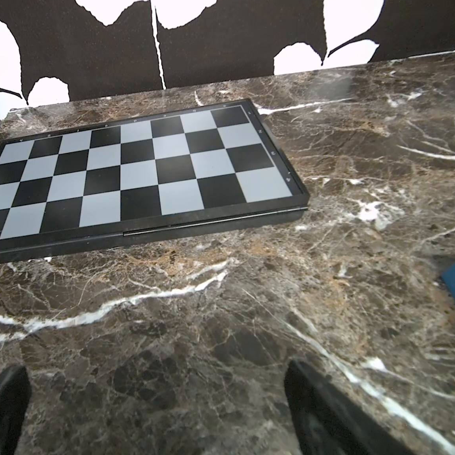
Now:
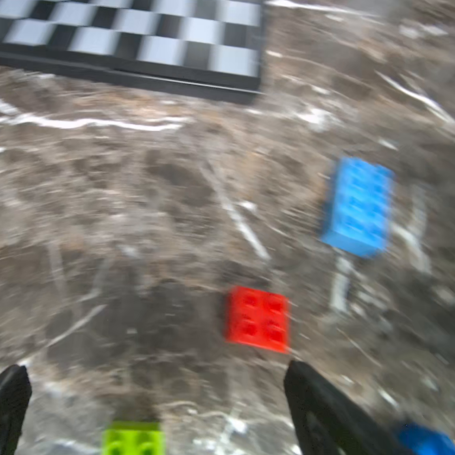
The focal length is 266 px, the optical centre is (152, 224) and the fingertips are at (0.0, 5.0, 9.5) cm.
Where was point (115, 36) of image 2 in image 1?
[125, 196]
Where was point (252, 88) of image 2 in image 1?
[298, 206]
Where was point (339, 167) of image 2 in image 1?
[452, 270]
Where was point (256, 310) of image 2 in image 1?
out of view
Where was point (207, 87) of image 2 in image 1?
[242, 219]
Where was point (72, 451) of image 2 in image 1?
out of view
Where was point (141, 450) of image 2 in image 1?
out of view
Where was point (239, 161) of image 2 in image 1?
[325, 298]
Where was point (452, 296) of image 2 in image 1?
out of view
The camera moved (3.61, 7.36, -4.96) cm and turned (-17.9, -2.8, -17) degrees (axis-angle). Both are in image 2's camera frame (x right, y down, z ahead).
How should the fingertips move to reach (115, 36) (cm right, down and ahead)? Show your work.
In image 1: (125, 196)
Lens distortion: small, but non-square pixels can throw off triangulation
Depth ≈ 24.6 cm
Right of the camera ≈ -3.4 cm
Down from the camera ≈ -16.3 cm
Offset = (right, down, depth) − fingertips = (-3.4, -16.3, 24.6) − (0.0, 5.0, 9.5) = (-3.4, -21.3, 15.1) cm
Is that point where the fingertips would close? no
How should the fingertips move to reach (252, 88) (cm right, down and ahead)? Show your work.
In image 1: (298, 206)
Lens distortion: small
Without the rotation = (298, 206) rotated by (17.9, 2.8, 17) degrees = (334, 168)
Shift in x = 334 − 252 = 82 px
Pixels from centre = 334 − 152 = 182 px
Depth = (focal length × move right − pixels from centre × move ahead) ÷ shift = (266 × 3.61 − 182 × (-4.96)) ÷ 82 = (960.26 − (-902.72)) ÷ 82 = 1862.98 ÷ 82 = 22.7 cm
Right of the camera ≈ 8.5 cm
Down from the camera ≈ -10.8 cm
Offset = (right, down, depth) − fingertips = (8.5, -10.8, 22.7) − (0.0, 5.0, 9.5) = (8.5, -15.8, 13.2) cm
Is that point where the fingertips would close? no
